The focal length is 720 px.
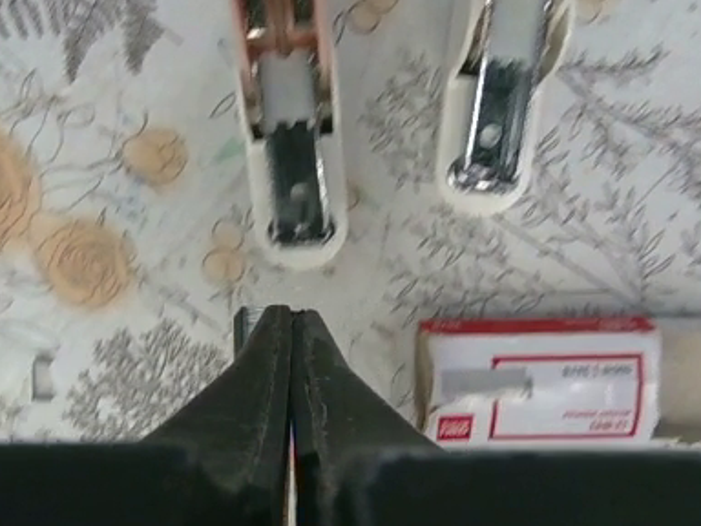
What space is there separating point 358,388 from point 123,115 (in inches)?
5.50

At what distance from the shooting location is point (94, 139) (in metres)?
0.207

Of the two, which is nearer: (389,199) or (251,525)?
(251,525)

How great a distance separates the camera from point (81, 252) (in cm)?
21.3

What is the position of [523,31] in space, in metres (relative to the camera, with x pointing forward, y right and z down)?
(0.188, 0.045, -0.060)

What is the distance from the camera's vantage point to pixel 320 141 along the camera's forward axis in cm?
19.6

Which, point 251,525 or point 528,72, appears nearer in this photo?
point 251,525

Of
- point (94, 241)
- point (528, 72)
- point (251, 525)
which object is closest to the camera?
point (251, 525)

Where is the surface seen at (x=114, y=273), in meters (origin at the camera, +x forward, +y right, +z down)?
(0.214, -0.072, 0.003)

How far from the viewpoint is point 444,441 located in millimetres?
212

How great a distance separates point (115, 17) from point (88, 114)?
29mm

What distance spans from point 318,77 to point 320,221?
0.134ft

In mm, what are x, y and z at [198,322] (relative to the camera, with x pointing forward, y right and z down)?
(218, -47, 18)

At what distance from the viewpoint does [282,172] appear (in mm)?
198

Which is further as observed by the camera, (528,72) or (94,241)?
(94,241)

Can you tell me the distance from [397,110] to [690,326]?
0.357 ft

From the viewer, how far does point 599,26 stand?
20.8cm

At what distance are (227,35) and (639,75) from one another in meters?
0.120

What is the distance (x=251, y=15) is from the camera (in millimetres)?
168

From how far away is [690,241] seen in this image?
0.221m

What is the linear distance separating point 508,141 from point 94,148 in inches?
4.71

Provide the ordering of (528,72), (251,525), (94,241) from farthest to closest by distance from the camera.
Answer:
(94,241) > (528,72) > (251,525)

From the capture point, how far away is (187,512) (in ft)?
0.120
